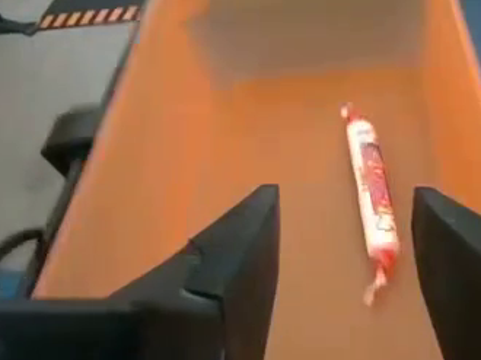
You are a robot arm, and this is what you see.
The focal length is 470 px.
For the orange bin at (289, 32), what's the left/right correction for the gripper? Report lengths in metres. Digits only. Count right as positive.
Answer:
-0.019
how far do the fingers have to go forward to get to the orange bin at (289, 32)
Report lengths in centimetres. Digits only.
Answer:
14.3
